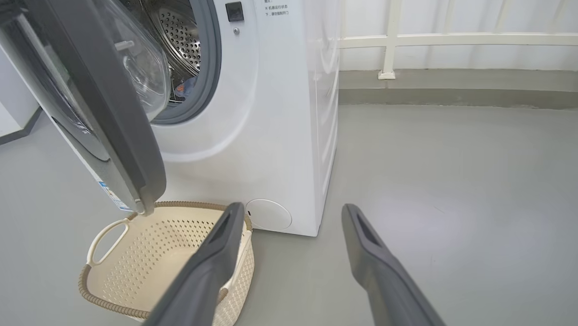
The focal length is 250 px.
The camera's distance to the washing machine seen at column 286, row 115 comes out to 0.357 m.
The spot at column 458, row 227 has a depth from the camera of 0.514 m.
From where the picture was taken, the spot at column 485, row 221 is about 0.515 m away.
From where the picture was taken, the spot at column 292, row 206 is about 0.471 m away.
